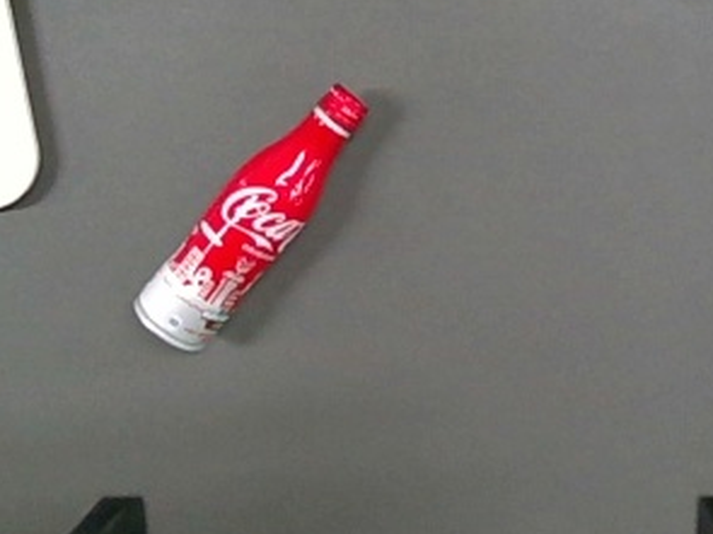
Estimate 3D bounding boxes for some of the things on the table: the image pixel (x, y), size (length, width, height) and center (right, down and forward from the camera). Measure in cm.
- red coca-cola bottle: [271, 199]; [18.1, 5.0, 5.4]; [-5.7, -3.2, 58.2] cm

